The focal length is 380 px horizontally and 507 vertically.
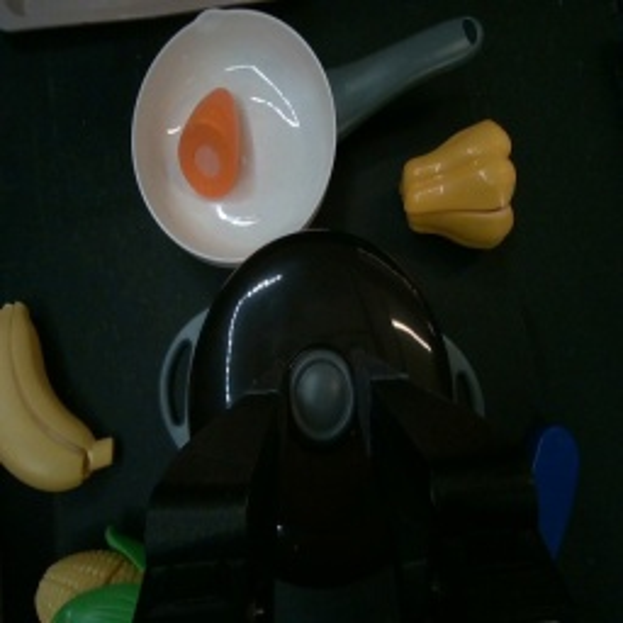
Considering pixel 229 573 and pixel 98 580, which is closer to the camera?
pixel 229 573

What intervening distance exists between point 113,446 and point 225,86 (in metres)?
0.17

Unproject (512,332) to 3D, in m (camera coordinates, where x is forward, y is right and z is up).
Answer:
(0.236, 0.124, -0.008)

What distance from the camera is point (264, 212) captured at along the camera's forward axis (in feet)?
0.76

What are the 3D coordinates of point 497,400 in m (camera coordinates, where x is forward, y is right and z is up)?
(0.229, 0.112, -0.039)

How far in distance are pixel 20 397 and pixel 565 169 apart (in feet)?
1.12

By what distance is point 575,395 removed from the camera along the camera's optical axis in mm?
233

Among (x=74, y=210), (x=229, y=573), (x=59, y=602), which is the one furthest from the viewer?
(x=74, y=210)

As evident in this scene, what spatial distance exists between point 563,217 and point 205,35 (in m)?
0.24

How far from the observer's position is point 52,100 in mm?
245

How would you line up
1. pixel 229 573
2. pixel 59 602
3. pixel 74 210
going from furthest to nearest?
pixel 74 210
pixel 59 602
pixel 229 573

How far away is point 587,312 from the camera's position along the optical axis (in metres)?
0.24

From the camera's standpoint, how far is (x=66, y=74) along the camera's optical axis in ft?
0.81

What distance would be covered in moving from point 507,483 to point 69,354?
241 millimetres

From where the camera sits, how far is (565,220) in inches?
9.65

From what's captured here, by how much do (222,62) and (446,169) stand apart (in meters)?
0.14

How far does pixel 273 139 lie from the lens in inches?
9.21

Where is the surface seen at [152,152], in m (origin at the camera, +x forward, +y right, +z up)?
(0.220, -0.093, 0.071)

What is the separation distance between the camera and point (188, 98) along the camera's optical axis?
9.11 inches

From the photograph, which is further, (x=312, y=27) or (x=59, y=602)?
(x=312, y=27)

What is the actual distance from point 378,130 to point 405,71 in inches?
1.24

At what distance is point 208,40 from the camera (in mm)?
226
